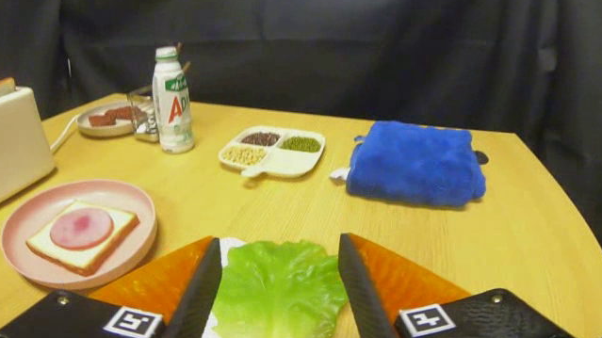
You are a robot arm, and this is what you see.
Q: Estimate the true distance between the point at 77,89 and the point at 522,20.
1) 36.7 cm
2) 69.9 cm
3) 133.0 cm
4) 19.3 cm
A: 3)
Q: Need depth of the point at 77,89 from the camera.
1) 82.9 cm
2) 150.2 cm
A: 1)
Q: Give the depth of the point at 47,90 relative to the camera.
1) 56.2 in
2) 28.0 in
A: 2)
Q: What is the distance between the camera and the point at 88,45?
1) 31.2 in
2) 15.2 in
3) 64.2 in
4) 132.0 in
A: 1)
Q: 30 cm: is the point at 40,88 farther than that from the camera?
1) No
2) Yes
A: 2)
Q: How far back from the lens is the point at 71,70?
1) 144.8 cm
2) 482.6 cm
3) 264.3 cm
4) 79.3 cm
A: 4)
